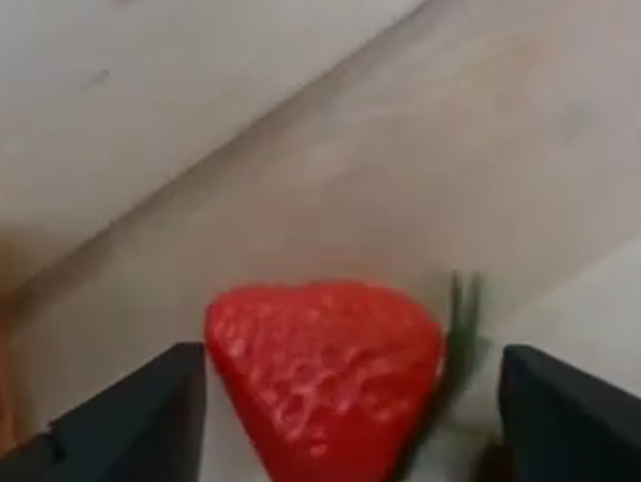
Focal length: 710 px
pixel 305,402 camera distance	99 millimeters
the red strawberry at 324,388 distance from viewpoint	99 millimeters
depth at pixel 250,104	110 millimeters
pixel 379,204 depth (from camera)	117 millimeters
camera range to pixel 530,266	123 millimeters
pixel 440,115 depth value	115 millimeters
